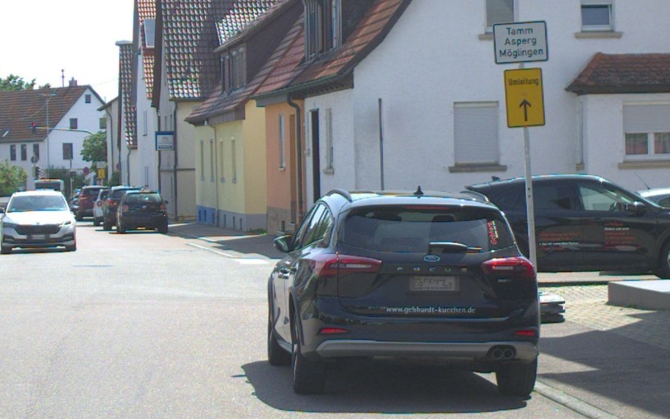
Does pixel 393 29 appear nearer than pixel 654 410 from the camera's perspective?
No

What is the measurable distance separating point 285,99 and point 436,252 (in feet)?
144

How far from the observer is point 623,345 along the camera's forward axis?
66.2 feet

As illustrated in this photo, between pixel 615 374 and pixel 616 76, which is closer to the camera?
pixel 615 374

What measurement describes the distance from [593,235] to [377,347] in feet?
59.2

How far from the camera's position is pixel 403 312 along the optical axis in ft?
50.1

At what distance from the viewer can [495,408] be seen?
51.1 ft

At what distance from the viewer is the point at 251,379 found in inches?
692

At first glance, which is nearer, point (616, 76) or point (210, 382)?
point (210, 382)

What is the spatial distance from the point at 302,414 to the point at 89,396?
2.09 meters

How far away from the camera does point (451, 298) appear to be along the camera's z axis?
15464mm

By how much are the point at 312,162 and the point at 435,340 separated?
41.1 m

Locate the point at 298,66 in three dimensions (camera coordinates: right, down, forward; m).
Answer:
(-1.02, -3.97, 60.95)

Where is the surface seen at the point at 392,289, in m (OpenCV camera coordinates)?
(0.40, 0.55, 15.36)

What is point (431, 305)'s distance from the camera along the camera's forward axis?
15374mm

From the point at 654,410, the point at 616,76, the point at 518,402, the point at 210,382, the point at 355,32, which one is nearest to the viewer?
the point at 654,410

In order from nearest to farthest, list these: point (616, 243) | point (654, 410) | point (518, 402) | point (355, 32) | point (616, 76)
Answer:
point (654, 410)
point (518, 402)
point (616, 243)
point (616, 76)
point (355, 32)

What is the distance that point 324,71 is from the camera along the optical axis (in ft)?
176

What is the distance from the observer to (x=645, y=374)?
57.1 feet

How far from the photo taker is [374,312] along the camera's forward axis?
15381mm

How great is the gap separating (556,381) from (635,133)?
30.0 m

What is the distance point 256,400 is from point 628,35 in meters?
32.9

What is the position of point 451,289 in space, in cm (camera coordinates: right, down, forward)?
(82, 56, 1547)
